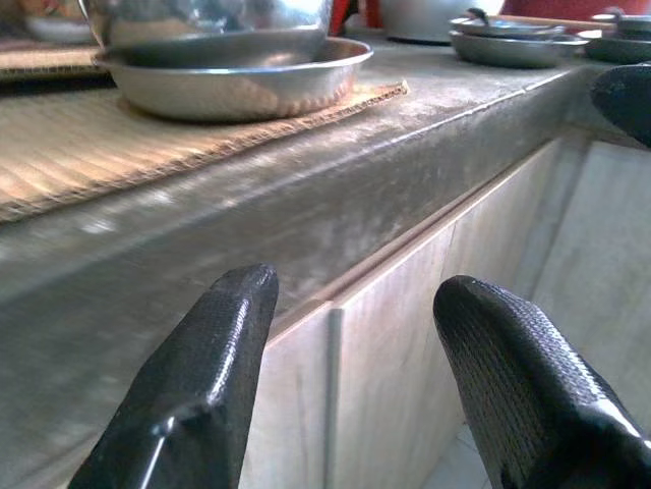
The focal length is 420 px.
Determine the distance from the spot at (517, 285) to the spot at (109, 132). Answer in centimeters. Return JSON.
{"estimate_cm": 70.6}

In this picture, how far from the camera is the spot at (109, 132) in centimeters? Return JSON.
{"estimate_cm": 20.9}

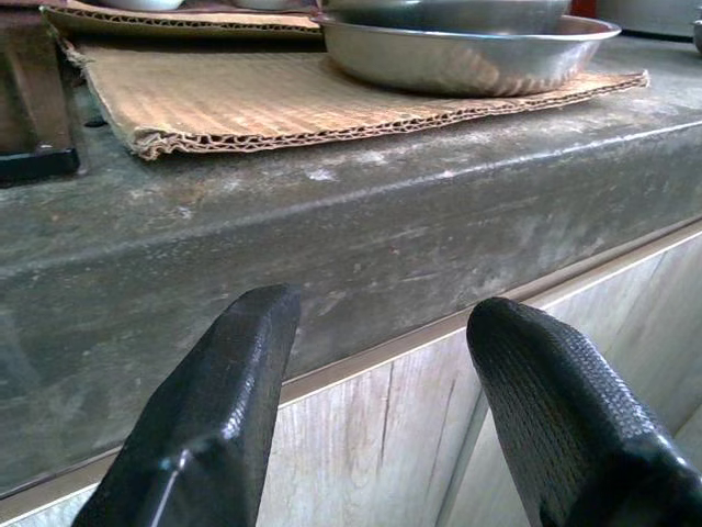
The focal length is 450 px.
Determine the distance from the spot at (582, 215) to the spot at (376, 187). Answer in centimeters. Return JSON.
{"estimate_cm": 13.5}

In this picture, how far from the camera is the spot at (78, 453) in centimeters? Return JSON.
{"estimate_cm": 14.4}

